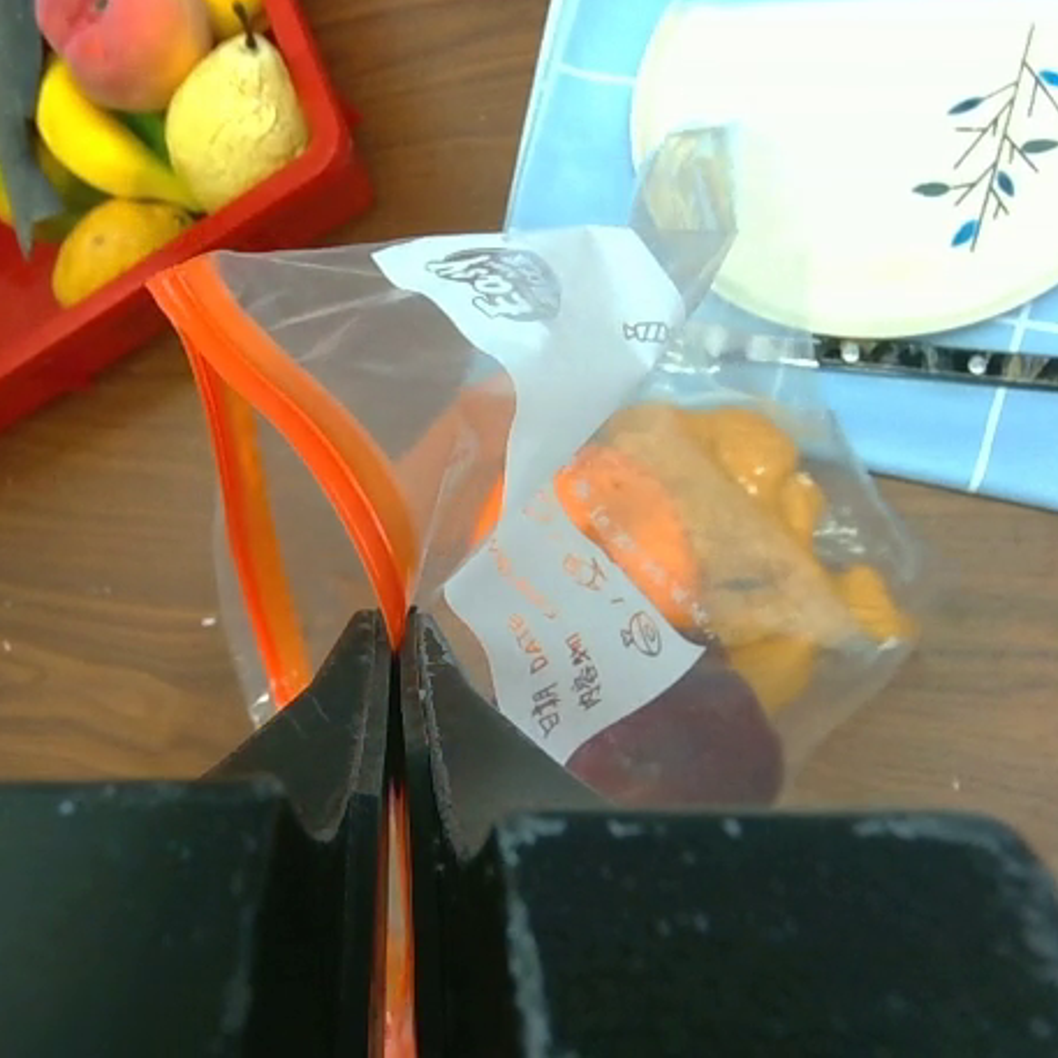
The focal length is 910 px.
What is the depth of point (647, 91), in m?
0.415
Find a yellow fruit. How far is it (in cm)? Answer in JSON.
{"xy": [116, 234], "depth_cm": 46.2}
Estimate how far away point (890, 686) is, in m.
0.374
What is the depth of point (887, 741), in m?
0.373
